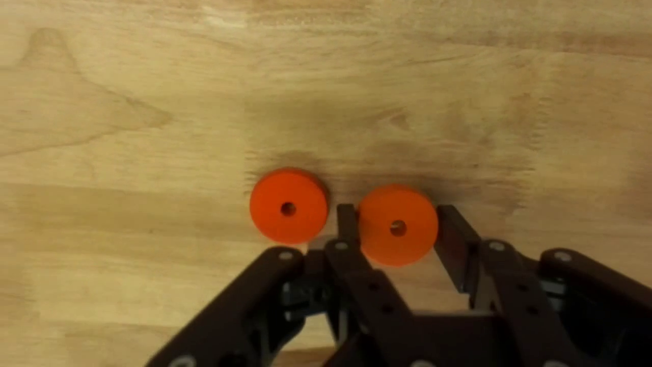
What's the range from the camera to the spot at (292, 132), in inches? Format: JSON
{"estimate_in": 6.6}
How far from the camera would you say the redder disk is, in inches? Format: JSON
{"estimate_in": 6.7}
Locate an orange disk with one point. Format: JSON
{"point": [395, 244]}
